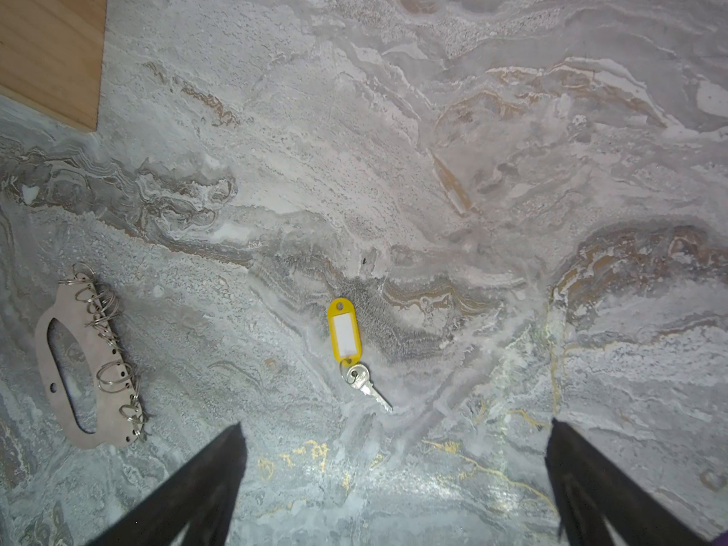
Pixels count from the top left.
<question>Relative to the small silver key at pixel (357,378), is the gripper on the right or the left in this photo?</question>
<answer>right</answer>
<question>Tell me if the yellow tag at pixel (342,311) is on the left or right side of the fingertips as seen in the image.</question>
<answer>left</answer>
<question>Looking at this image, if the gripper moves 6 cm forward, will the fingertips stop short of the small silver key at pixel (357,378)?</question>
<answer>Yes.</answer>
